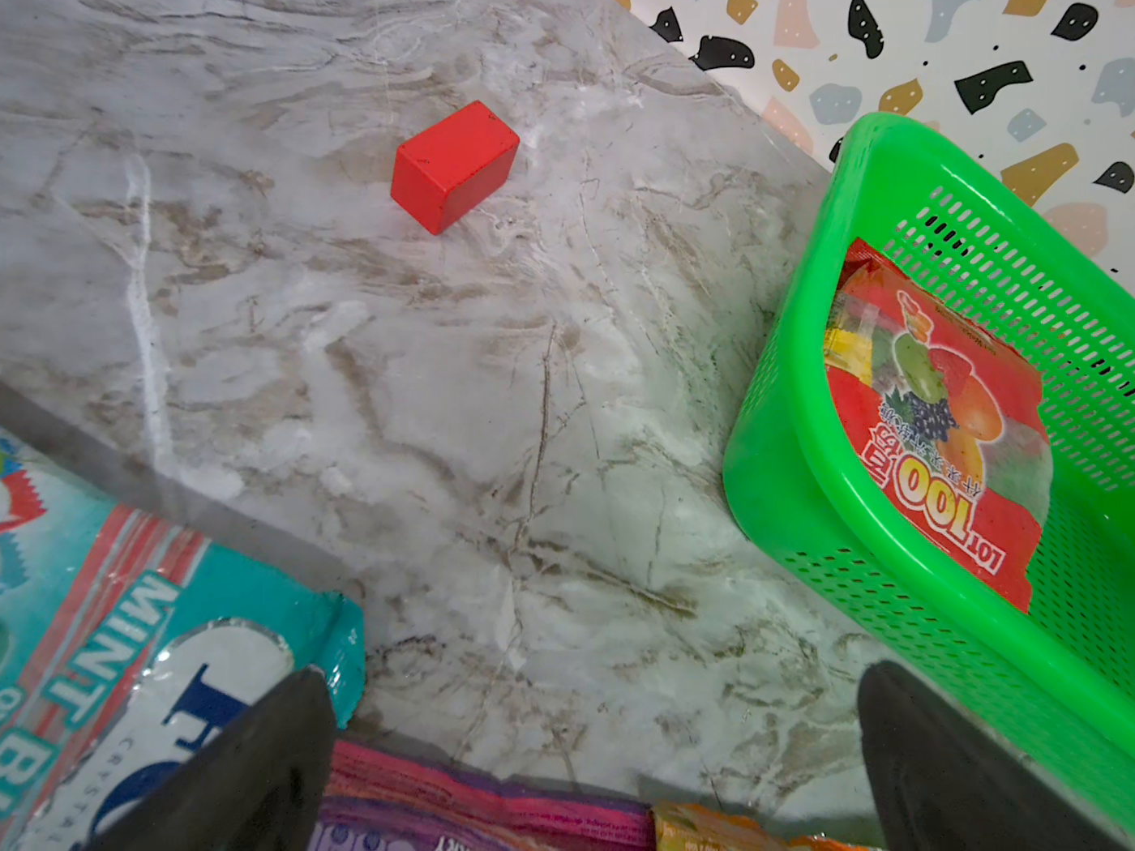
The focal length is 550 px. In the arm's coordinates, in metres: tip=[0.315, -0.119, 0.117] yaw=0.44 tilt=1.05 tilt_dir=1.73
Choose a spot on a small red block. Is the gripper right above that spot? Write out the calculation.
Small red block: at (454, 160)
Where the gripper would land: (452, 706)
Gap right in the picture ≈ -0.031 m
Gap up in the picture ≈ 0.197 m
Picture right, in the arm's axes = (cos(yaw), sin(yaw)) = (cos(0.44), sin(0.44)) = (0.905, 0.426)
Picture up, in the arm's axes = (-sin(yaw), cos(yaw)) = (-0.426, 0.905)
Move = gap right * picture right + gap up * picture up = -0.031 * (0.905, 0.426) + 0.197 * (-0.426, 0.905) = (-0.112, 0.165) m
Goal = tip + move = (0.315, -0.119) + (-0.112, 0.165) = (0.203, 0.046) m
Distance to move = sqrt((-0.112)^2 + 0.165^2) = 0.199 m
Lined up (within 0.02 m)? 0.199 >= 0.02, so no
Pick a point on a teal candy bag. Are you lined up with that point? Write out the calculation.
Teal candy bag: at (49, 636)
Where the gripper would land: (452, 706)
Gap right in the picture ≈ -0.101 m
Gap up in the picture ≈ 0.012 m
Picture right, in the arm's axes = (cos(yaw), sin(yaw)) = (cos(0.44), sin(0.44)) = (0.905, 0.426)
Picture up, in the arm's axes = (-sin(yaw), cos(yaw)) = (-0.426, 0.905)
Move = gap right * picture right + gap up * picture up = -0.101 * (0.905, 0.426) + 0.012 * (-0.426, 0.905) = (-0.097, -0.032) m
Goal = tip + move = (0.315, -0.119) + (-0.097, -0.032) = (0.218, -0.151) m
Distance to move = sqrt((-0.097)^2 + (-0.032)^2) = 0.102 m
Lined up (within 0.02 m)? 0.102 >= 0.02, so no
